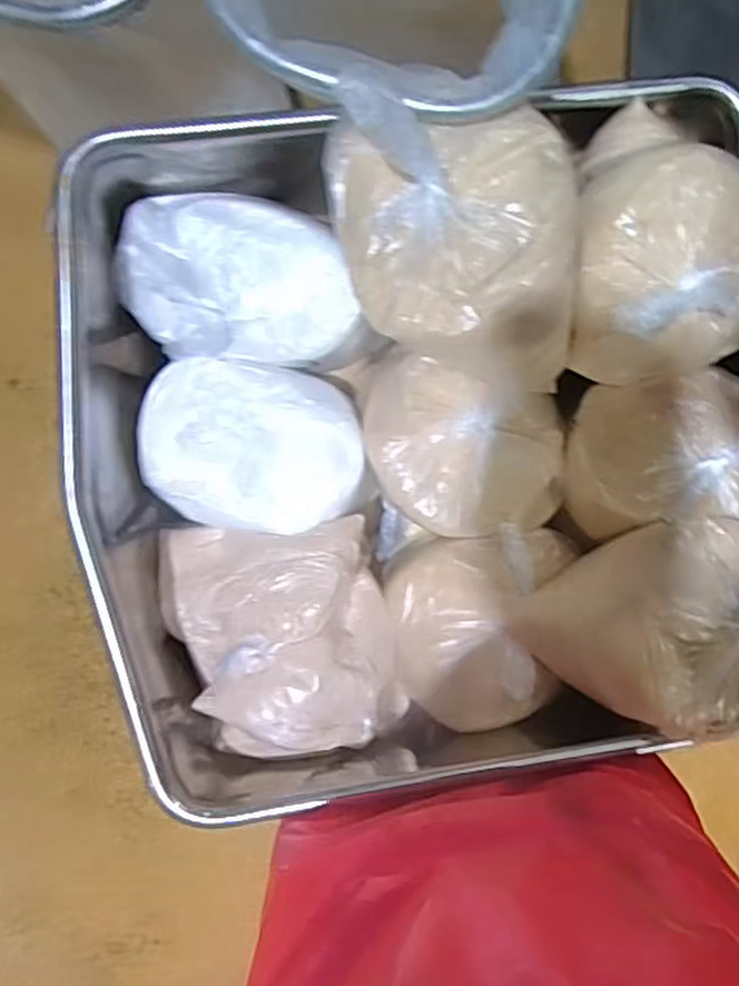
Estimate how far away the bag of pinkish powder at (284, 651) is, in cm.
79.7
